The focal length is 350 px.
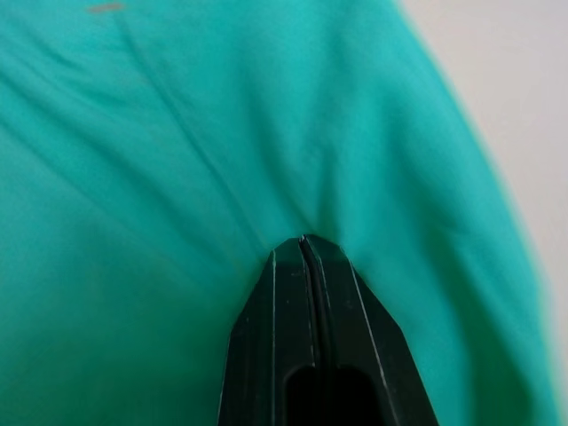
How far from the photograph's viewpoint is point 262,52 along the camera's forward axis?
0.091 metres

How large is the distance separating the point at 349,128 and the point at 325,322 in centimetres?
4.8

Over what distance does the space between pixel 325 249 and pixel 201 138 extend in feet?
0.144

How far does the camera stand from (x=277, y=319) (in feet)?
0.208

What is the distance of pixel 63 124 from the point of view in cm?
9.1

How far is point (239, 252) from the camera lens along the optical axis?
0.091 meters

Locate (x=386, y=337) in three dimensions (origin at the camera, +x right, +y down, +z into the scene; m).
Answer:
(0.019, 0.023, 0.062)

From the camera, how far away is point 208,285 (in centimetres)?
8.8

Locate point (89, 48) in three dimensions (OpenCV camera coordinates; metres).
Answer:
(-0.054, -0.045, 0.095)

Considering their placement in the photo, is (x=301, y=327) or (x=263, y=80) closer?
(x=301, y=327)

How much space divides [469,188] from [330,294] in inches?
1.68

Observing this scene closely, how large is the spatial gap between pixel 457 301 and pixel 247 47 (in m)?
0.083

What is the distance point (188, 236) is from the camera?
9.0 centimetres

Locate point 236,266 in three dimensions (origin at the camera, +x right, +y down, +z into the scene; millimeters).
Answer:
(-12, 15, 90)

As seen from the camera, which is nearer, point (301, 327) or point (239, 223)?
point (301, 327)

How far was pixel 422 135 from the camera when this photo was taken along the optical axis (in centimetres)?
8.4

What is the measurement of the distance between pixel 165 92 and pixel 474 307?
94 mm

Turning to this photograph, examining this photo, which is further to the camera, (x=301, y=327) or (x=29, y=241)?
(x=29, y=241)

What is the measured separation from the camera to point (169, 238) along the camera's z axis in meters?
0.089

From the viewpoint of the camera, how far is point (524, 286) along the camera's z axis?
7.7 centimetres

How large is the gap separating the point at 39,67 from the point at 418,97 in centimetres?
10.1
